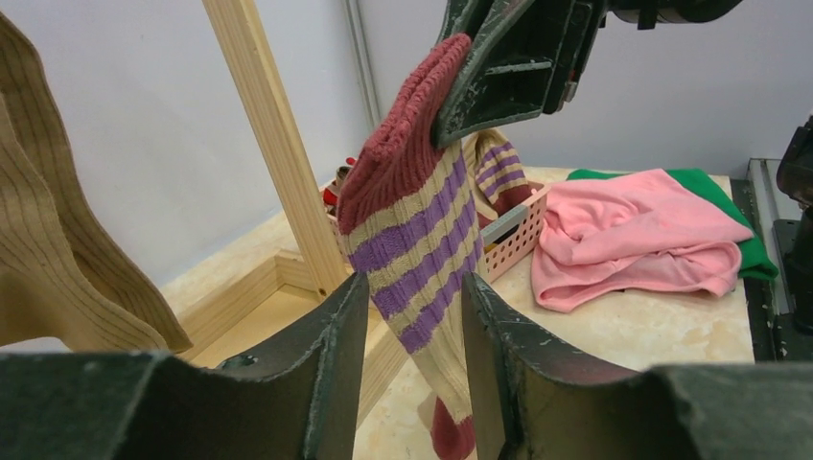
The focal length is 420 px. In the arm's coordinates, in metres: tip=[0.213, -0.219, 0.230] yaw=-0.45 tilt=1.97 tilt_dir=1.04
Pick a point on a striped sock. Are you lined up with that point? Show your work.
Striped sock: at (407, 215)
Spot straight below the gripper: (413, 283)
Gap right in the image ≈ 0.003 m
Gap up in the image ≈ 0.010 m
Image right, in the arm's axes = (cos(yaw), sin(yaw)) = (cos(-0.45), sin(-0.45)) = (0.900, -0.435)
Image up, in the arm's axes = (-sin(yaw), cos(yaw)) = (0.435, 0.900)
Move = gap right · image right + gap up · image up = 0.003 · (0.900, -0.435) + 0.010 · (0.435, 0.900) = (0.007, 0.008) m
New position = tip + move = (0.213, -0.219) + (0.007, 0.008) = (0.220, -0.211) m
Distance to move = √(0.007² + 0.008²) = 0.011 m
Lined up (within 0.02 m)? 0.011 < 0.02, so yes
